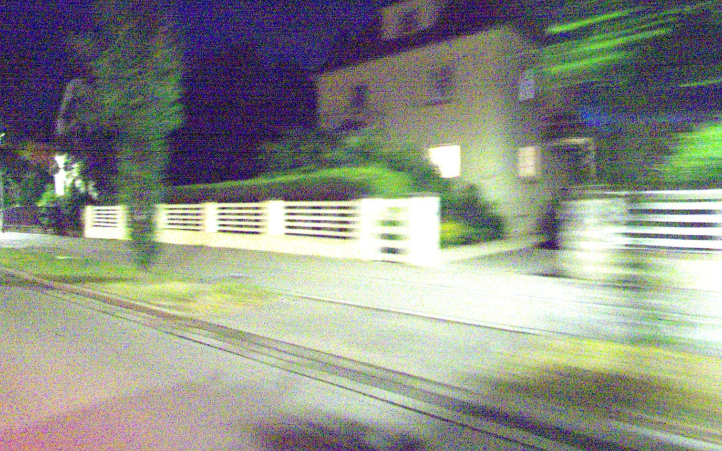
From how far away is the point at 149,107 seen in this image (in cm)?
851

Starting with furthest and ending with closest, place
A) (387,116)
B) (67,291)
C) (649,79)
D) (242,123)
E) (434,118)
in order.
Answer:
(242,123) > (387,116) > (434,118) > (67,291) > (649,79)

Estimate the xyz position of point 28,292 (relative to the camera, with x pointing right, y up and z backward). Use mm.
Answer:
(-6398, -1262, -9046)

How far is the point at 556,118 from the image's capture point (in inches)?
778

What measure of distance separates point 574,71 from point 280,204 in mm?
9464

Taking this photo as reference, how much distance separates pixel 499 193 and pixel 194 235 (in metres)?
10.3

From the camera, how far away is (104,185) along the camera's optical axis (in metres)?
20.7

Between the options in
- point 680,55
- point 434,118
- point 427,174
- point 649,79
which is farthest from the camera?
point 434,118

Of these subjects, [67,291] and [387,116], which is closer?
[67,291]

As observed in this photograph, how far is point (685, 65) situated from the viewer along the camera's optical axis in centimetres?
324

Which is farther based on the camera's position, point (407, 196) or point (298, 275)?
point (407, 196)

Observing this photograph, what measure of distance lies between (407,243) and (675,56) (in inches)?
275

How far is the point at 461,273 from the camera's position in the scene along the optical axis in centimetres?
878

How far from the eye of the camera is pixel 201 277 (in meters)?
9.67

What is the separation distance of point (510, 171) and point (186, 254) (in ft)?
36.6

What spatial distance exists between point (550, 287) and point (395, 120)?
12724 millimetres

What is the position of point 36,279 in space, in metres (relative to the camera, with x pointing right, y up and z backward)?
(-7.09, -1.15, -10.26)

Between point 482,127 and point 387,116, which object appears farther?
point 387,116

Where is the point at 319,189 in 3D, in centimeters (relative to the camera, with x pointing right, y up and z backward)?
(-104, 86, -1176)

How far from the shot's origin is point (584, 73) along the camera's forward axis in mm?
4011

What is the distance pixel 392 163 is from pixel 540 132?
8.44 meters

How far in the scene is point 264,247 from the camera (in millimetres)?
13030

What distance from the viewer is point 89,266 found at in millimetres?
11816
